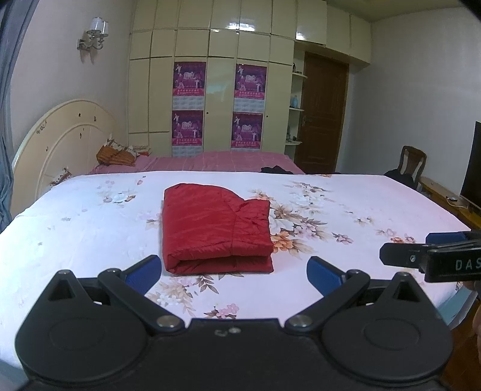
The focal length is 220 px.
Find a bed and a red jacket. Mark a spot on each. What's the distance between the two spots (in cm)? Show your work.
Bed: at (361, 204), depth ≈ 77.5 cm
Red jacket: at (216, 229), depth ≈ 44.5 cm
Offset across the image ≈ 52.5 cm
Depth offset = 77.5 − 44.5 = 33.0 cm
Straight-line distance = √(offset across the image² + depth offset²) = √(52.5² + 33.0²) = 62.0 cm
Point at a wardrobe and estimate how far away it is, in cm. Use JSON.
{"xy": [210, 90], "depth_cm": 248.5}
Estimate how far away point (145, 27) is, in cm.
193.3
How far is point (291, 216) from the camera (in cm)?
67.5
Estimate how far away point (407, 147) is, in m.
2.035
